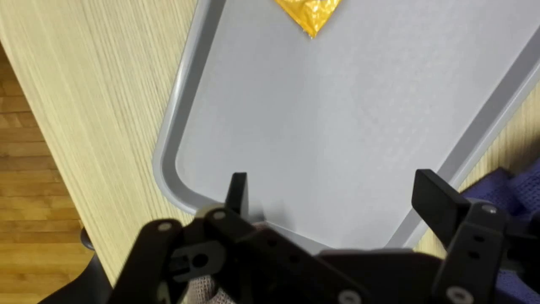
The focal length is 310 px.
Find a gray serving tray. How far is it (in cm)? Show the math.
Pixel: (295, 127)
Edge pixels: (162, 126), (503, 126)
Size in pixels = 503 - 162 = 341 px
True size ≈ 33.2 cm
Distance = focal length · true size / size in pixels = 310 · 33.2 / 341 = 30.2 cm
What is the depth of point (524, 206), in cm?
29.4
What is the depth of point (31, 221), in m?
1.331
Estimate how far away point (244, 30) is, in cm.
29.2
